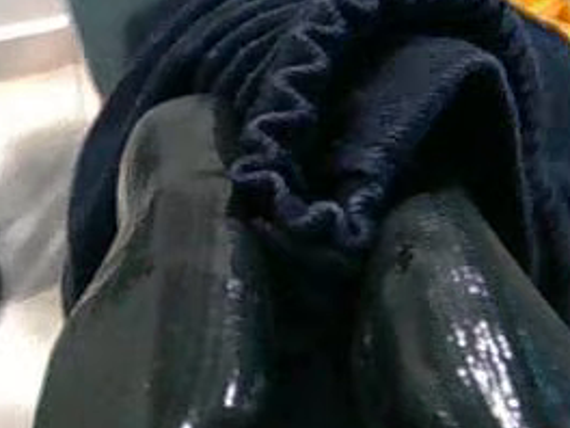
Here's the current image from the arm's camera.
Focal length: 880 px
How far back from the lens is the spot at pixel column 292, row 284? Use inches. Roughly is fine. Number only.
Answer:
3
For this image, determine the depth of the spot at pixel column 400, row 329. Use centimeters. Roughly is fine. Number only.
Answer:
6
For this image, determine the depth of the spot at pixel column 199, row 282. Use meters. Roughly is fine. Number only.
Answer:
0.06
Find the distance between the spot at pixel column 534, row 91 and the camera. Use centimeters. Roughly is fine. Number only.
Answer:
8
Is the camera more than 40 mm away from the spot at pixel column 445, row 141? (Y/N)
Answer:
Y
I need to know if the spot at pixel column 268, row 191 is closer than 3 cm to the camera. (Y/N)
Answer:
N
